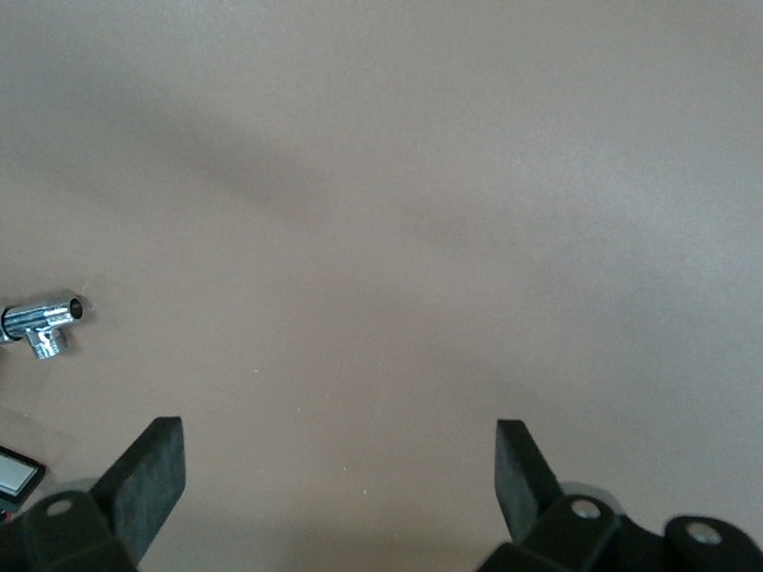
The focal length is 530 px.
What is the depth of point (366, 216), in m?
0.348
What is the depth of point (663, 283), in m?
0.359
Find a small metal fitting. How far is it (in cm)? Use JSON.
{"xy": [33, 321], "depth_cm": 34.8}
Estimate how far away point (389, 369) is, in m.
0.377
